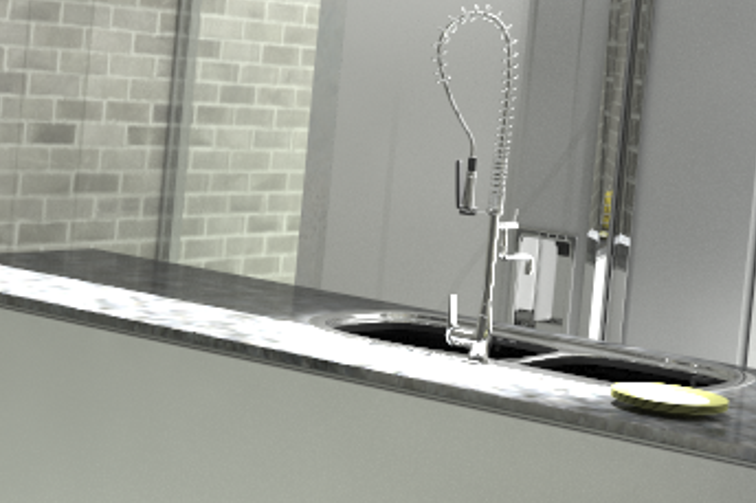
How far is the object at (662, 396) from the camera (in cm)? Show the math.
Edges: (610, 390), (726, 400)
Actual size ≈ 21.9 cm
Size in the image = √((726 − 610)² + (400 − 390)²) = 116 px
Focal length ≈ 1950 px
Distance = focal length × actual size ÷ size in the image = 1950 × 21.9 ÷ 116 = 368.1 cm
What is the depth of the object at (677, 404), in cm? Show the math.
Edges: (611, 394), (727, 407)
Actual size ≈ 21.9 cm
Size in the image = √((727 − 611)² + (407 − 394)²) = 117 px
Distance = focal length × actual size ÷ size in the image = 1950 × 21.9 ÷ 117 = 365.0 cm
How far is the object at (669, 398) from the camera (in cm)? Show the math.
Edges: (610, 392), (727, 401)
Actual size ≈ 22.0 cm
Size in the image = √((727 − 610)² + (401 − 392)²) = 117 px
Distance = focal length × actual size ÷ size in the image = 1950 × 22.0 ÷ 117 = 366.7 cm
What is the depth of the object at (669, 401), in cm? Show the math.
Edges: (611, 396), (728, 404)
Actual size ≈ 22.1 cm
Size in the image = √((728 − 611)² + (404 − 396)²) = 117 px
Distance = focal length × actual size ÷ size in the image = 1950 × 22.1 ÷ 117 = 368.3 cm
